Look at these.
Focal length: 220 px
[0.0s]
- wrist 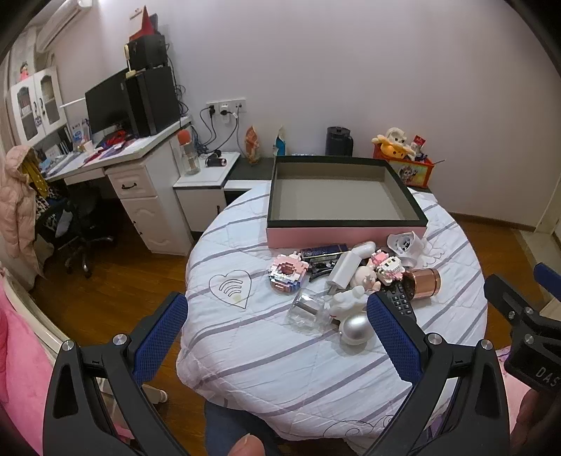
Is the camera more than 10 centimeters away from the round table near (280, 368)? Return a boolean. True
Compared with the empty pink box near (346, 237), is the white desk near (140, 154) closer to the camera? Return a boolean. False
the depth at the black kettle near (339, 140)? Roughly 103.9 centimeters from the viewpoint.
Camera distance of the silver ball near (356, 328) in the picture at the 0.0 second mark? It's about 22.3 centimeters away.
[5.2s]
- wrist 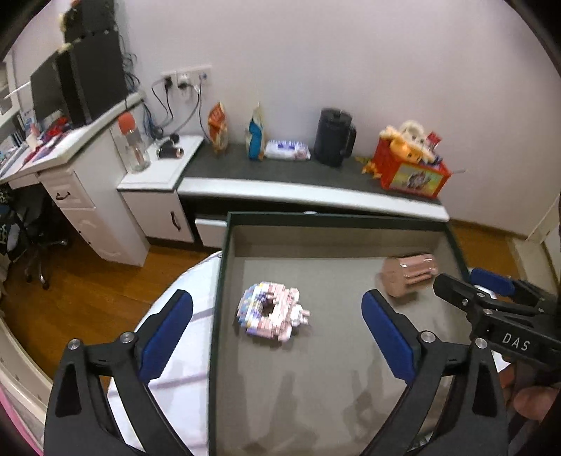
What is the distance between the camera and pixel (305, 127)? 89.9 centimeters.
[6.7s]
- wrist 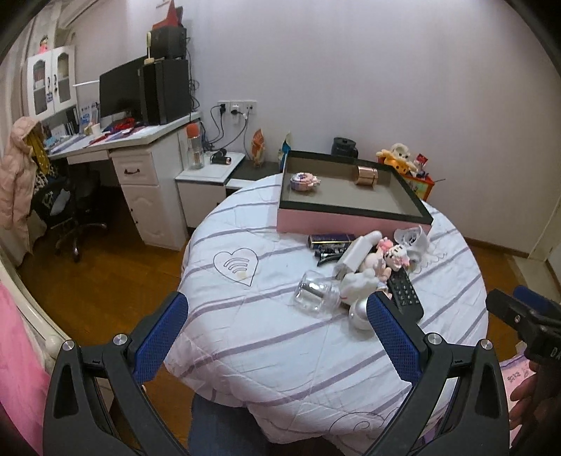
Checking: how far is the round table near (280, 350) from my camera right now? Its depth is about 20.8 centimeters.
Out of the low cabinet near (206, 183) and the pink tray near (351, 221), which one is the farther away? That would be the low cabinet.
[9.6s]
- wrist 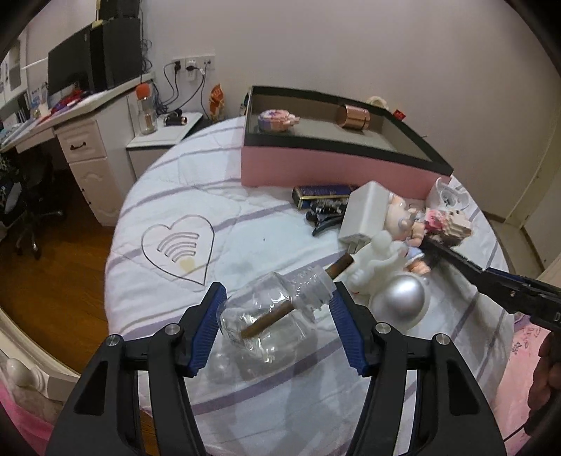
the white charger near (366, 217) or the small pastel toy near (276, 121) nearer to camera The white charger is the nearer one.
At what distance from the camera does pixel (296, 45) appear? 78.5 centimeters, roughly.
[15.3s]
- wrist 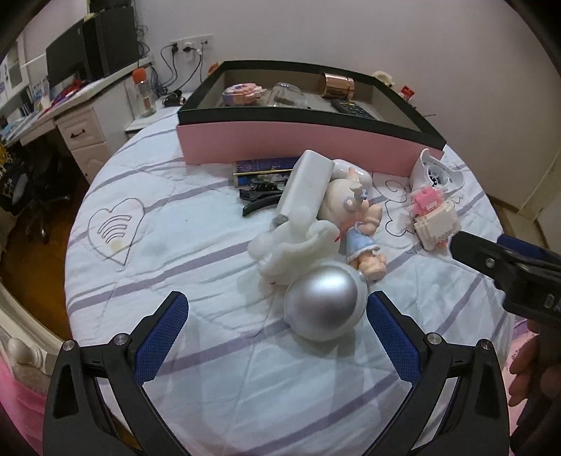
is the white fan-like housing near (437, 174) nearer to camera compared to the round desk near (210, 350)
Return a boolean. False
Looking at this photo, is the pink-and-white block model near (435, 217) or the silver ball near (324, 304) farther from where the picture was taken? The farther one is the pink-and-white block model.
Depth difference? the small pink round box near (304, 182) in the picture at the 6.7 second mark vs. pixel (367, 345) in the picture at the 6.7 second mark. Roughly 22.5 centimeters.
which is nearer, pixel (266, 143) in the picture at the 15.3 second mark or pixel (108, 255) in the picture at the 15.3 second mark Pixel (108, 255) in the picture at the 15.3 second mark is closer to the camera.
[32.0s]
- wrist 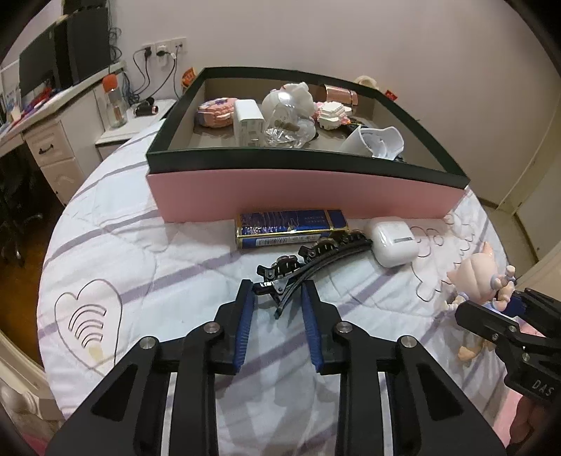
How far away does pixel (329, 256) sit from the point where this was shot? About 13.5 centimeters from the camera.
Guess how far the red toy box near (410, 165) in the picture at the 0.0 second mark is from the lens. I'd estimate 95.8 centimeters.
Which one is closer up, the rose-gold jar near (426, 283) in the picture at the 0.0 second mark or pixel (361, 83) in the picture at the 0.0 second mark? Pretty sure it's the rose-gold jar near (426, 283) in the picture at the 0.0 second mark.
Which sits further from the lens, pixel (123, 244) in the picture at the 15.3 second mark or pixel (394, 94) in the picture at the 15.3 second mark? Pixel (394, 94) in the picture at the 15.3 second mark is the farther one.
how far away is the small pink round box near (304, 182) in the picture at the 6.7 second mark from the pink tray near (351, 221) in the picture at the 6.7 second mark That's roughly 14.7 centimeters.
